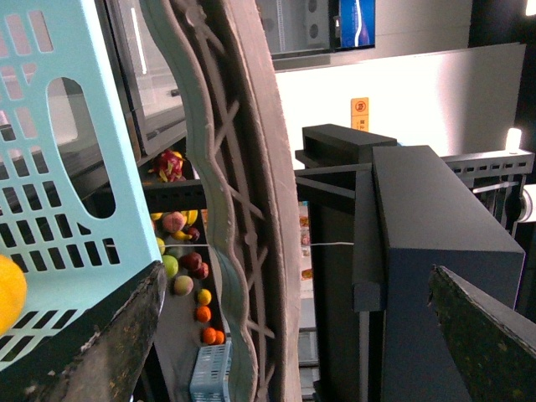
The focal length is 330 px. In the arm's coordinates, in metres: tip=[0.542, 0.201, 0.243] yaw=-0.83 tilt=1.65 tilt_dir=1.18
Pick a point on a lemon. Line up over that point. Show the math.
Lemon: at (13, 288)
Where the gripper would land: (263, 279)
Error right in the image: about 0.020 m, after correcting for the viewing angle (in raw pixels, the point is left of the landing spot)
Error up in the image: about 0.143 m, after correcting for the viewing angle (in raw pixels, the point is below the landing spot)
Image right, in the arm's axes = (cos(yaw), sin(yaw)) = (cos(-0.83), sin(-0.83)) = (0.675, -0.738)
Image up, in the arm's axes = (-sin(yaw), cos(yaw)) = (0.738, 0.675)
Move = error right * image right + error up * image up = 0.020 * (0.675, -0.738) + 0.143 * (0.738, 0.675) = (0.119, 0.082) m
New position = tip + move = (0.542, 0.201) + (0.119, 0.082) = (0.661, 0.283) m
Length of the move = sqrt(0.119^2 + 0.082^2) = 0.145 m
Lined up already (within 0.02 m)? 0.145 >= 0.02, so no
